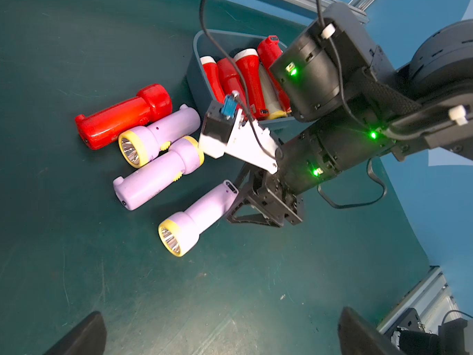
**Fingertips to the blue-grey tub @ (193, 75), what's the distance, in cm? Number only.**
33.6

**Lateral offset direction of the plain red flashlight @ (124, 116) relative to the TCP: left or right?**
left

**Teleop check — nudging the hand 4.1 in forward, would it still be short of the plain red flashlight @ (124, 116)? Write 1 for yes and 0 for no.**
1

